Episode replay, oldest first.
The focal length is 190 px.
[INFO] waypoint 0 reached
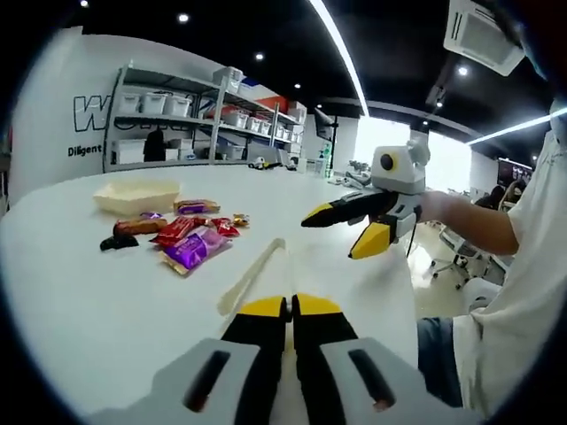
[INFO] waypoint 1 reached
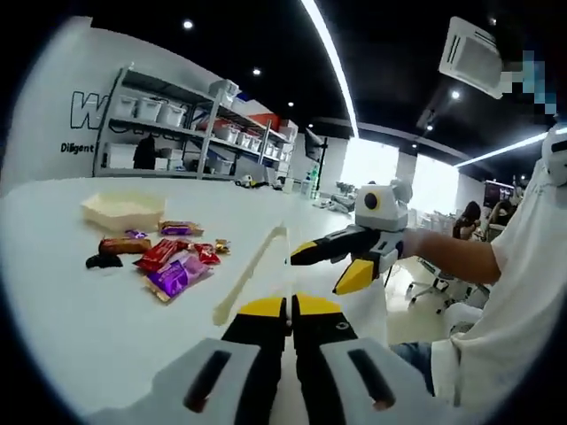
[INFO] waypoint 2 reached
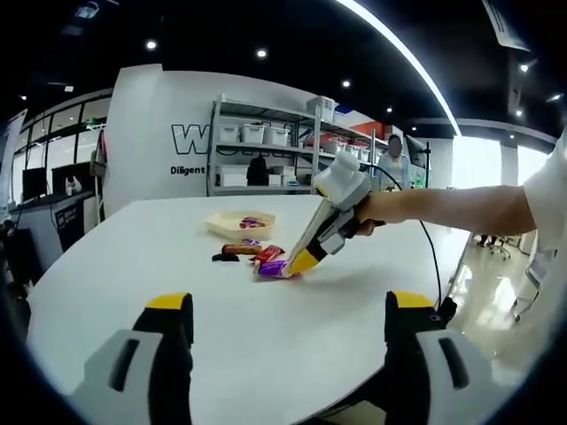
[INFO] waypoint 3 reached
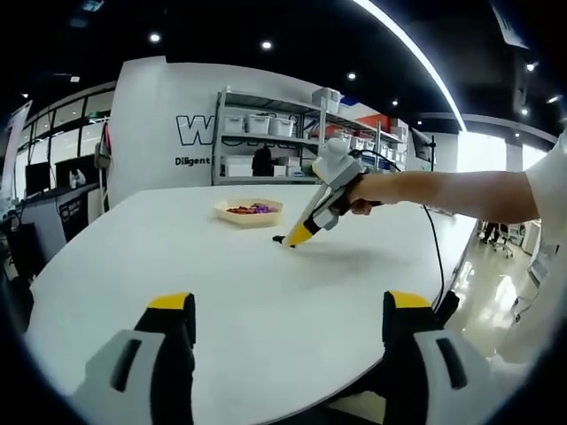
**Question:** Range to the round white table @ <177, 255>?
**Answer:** 28.6 centimetres.

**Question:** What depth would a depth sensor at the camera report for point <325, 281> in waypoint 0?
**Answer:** 18.2 centimetres.

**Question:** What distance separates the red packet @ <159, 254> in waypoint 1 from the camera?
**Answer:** 19.3 centimetres.

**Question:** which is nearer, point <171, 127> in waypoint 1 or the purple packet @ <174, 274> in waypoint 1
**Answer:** The purple packet @ <174, 274> in waypoint 1.

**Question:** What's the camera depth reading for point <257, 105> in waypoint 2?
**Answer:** 217.9 centimetres.

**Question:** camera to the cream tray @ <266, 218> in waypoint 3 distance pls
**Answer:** 47.0 centimetres.

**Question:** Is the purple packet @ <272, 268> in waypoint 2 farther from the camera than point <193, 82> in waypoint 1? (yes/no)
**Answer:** No.

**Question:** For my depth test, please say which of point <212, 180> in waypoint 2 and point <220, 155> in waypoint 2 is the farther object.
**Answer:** Point <220, 155> in waypoint 2.

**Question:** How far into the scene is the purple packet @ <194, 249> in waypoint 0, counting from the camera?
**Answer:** 17.5 centimetres.

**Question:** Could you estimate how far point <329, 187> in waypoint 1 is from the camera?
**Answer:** 529.9 centimetres.

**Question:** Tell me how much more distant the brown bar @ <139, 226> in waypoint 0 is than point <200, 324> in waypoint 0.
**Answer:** 8.8 centimetres.

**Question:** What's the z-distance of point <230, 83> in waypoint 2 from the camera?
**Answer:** 236.7 centimetres.

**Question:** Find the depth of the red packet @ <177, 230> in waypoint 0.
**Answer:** 20.6 centimetres.

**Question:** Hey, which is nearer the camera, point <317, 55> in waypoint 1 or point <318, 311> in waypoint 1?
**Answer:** Point <318, 311> in waypoint 1.

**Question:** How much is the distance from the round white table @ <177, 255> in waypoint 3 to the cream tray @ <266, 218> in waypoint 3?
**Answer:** 24.0 centimetres.

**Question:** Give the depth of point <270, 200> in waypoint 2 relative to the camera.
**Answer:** 114.5 centimetres.

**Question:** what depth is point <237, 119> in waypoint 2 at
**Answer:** 254.5 centimetres.

